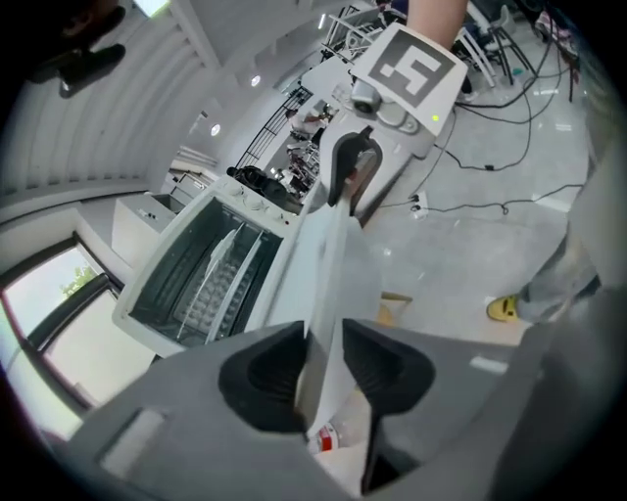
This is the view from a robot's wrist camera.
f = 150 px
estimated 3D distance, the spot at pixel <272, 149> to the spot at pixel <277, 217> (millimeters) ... 7000
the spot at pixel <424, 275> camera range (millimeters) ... 727
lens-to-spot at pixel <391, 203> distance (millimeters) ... 1266
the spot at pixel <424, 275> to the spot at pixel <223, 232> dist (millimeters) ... 947
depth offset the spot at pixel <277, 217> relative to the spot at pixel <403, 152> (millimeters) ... 259
